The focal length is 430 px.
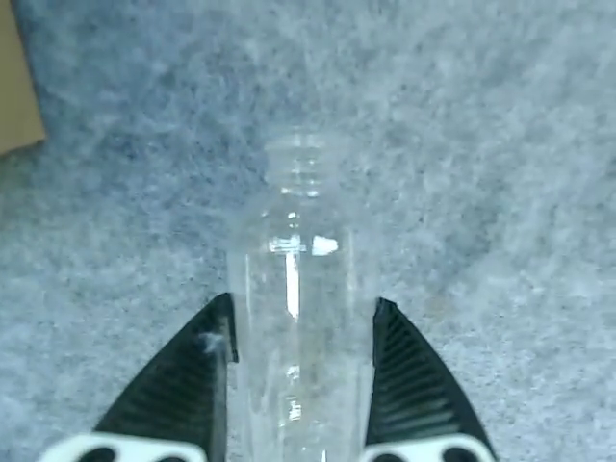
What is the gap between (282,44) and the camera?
0.393 ft

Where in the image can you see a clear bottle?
(300, 260)

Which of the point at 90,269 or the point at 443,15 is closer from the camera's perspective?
the point at 443,15

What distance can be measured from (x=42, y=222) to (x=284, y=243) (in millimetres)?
80

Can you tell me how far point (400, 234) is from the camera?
5.55 inches

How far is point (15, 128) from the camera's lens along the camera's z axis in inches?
4.48

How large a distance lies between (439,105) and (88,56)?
100 millimetres

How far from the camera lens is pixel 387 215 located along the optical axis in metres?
0.138

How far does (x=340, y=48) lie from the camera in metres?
0.120

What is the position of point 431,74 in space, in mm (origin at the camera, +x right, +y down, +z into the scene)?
(32, -44, 123)

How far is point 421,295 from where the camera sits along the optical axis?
14.9 centimetres

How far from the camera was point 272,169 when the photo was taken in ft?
0.432

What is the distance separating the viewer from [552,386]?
16.4 centimetres

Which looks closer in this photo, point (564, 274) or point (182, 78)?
point (182, 78)

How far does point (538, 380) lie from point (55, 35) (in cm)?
19.4

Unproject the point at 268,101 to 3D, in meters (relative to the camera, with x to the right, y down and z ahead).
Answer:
(-0.015, -0.038, 0.125)

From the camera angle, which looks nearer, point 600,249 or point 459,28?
point 459,28

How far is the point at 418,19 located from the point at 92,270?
0.128m

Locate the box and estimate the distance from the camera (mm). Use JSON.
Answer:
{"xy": [14, 86], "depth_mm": 114}
